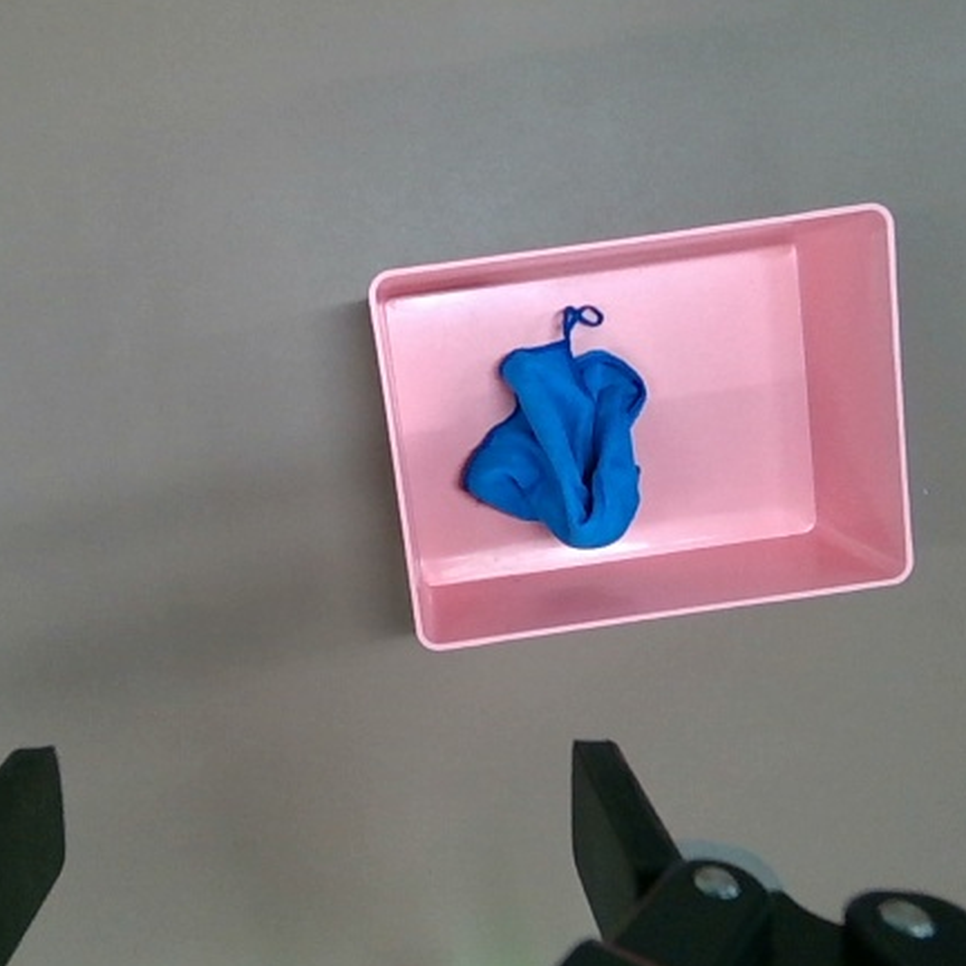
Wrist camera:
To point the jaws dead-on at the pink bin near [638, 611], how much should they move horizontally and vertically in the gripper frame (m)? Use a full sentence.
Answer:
The alignment correction needed for the pink bin near [638, 611] in the tool frame is 0.188 m right and 0.097 m down.
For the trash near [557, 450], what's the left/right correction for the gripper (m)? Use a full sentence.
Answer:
The arm's lateral step to align the jaws with the trash near [557, 450] is 0.136 m right.
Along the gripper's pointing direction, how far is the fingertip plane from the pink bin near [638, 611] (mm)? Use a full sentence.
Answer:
Counting only the direction the gripper points, the pink bin near [638, 611] is ahead of the jaw tips by 395 mm.
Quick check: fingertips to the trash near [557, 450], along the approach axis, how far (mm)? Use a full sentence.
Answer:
The gripper's remaining advance to be level with the trash near [557, 450] is 410 mm.
